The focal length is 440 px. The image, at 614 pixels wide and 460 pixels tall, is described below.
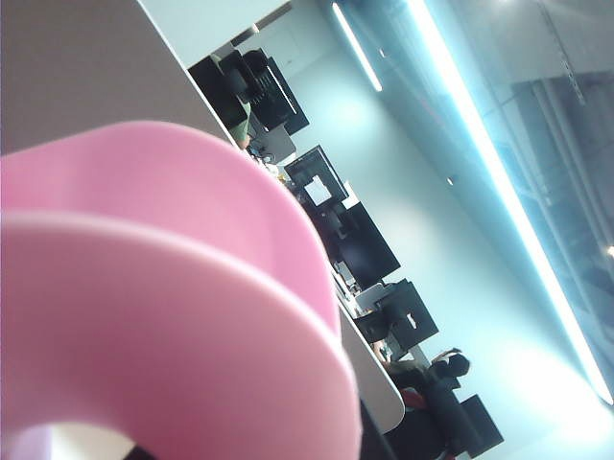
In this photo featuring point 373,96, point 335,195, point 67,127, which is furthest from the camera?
point 373,96

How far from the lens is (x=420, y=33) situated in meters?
4.590

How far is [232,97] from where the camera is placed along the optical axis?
2763mm

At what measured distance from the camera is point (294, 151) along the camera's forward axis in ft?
12.036

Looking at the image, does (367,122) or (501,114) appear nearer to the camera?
(501,114)

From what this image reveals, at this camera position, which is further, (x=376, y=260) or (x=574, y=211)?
(x=574, y=211)

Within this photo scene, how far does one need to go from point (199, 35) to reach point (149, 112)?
179.0cm

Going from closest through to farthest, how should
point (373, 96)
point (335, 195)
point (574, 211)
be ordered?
point (335, 195) < point (574, 211) < point (373, 96)

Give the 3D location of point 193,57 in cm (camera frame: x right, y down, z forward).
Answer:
(-58.7, -84.5, 215.6)

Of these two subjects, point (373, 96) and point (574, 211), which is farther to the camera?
point (373, 96)

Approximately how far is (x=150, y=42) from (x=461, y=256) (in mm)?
4911

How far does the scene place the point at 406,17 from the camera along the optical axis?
4.635 meters

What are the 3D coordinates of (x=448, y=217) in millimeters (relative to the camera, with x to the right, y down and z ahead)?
(1582, -135, 5081)

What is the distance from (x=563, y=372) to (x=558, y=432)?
0.621 meters

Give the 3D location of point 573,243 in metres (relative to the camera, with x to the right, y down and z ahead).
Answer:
(2.619, 0.154, 4.406)

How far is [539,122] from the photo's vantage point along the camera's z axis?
3.905 meters

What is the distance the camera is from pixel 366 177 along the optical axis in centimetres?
518.7

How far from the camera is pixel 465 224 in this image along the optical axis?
5.063m

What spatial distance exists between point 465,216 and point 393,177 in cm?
94.2

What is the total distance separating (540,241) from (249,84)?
11.405ft

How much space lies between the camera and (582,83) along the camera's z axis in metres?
3.302

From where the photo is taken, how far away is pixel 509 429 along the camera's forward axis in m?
4.614

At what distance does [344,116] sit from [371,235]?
2264 mm
